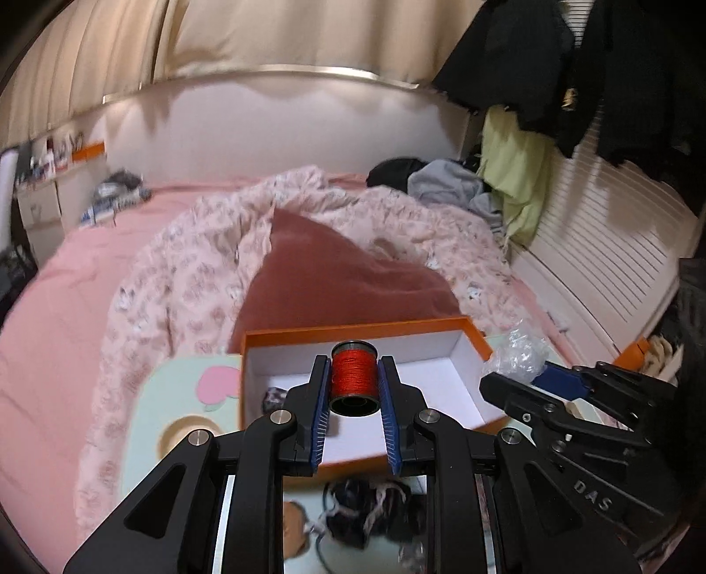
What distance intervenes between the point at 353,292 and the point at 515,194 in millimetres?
770

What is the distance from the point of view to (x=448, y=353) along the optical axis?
0.312 m

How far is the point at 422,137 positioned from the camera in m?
1.105

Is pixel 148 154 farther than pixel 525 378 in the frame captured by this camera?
Yes

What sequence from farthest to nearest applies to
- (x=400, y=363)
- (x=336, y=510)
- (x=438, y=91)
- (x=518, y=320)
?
(x=438, y=91) > (x=518, y=320) > (x=400, y=363) > (x=336, y=510)

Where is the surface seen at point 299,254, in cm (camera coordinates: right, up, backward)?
(-7.1, 5.9, -36.7)

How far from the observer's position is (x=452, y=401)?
0.879ft

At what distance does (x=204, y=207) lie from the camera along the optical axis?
70.3 cm

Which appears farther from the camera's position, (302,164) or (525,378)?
(302,164)

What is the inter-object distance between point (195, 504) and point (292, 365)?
0.225m

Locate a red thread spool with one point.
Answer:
(353,376)

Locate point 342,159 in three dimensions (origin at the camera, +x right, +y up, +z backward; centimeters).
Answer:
(-3.8, 62.7, -113.0)

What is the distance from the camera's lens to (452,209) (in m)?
0.944

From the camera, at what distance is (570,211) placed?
0.628 meters

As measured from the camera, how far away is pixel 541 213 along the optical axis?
75.2 cm

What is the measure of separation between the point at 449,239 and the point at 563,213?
42.5 centimetres

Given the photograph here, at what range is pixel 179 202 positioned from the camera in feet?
3.044

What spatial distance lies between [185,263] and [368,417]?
0.481 m

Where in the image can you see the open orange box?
(474, 337)
